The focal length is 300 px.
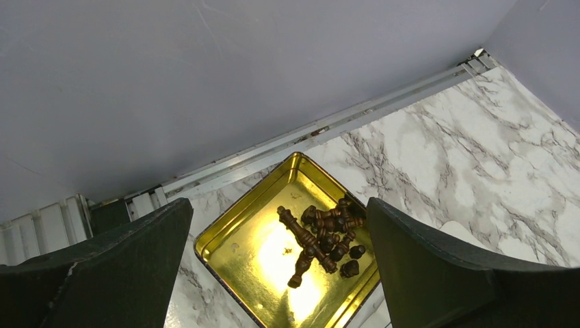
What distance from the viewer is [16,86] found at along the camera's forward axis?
0.713 ft

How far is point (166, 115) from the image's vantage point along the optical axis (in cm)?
31.9

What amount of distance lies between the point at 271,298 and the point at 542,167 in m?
0.461

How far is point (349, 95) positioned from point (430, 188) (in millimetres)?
191

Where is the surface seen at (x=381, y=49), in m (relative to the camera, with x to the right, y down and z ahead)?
(0.127, -0.168, 0.418)

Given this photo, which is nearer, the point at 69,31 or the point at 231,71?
the point at 69,31

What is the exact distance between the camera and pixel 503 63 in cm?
56.8

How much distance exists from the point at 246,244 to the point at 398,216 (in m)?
0.274

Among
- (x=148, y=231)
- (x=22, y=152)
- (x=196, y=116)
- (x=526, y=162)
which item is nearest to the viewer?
(x=148, y=231)

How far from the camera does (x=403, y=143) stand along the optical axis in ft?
1.489

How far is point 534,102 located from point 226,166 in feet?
1.796

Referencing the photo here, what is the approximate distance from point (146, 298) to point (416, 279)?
0.299 ft

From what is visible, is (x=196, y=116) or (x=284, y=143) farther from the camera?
(x=284, y=143)

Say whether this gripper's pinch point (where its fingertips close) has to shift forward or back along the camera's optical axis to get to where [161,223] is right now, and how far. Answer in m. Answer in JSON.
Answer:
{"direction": "back", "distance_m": 0.035}

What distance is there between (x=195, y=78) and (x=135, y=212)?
20.4 cm

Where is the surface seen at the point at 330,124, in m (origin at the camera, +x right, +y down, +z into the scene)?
(0.060, -0.069, 0.480)

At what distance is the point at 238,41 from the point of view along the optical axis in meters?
0.284

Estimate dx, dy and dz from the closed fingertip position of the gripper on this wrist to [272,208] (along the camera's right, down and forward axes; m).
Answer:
(-0.019, 0.034, 0.233)

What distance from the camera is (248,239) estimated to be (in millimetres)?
363

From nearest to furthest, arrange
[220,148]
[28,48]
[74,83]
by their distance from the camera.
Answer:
[28,48] → [74,83] → [220,148]

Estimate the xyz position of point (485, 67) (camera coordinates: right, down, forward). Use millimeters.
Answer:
(373, -193, 568)

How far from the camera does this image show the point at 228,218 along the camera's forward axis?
34.6 centimetres

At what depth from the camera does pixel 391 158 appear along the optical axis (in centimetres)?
43.9

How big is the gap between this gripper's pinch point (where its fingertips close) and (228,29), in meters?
0.193

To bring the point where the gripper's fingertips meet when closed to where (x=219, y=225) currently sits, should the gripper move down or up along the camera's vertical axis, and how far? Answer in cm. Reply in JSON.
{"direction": "down", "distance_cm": 4.8}

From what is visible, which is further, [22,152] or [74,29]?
[22,152]

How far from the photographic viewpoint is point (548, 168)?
46.1 cm
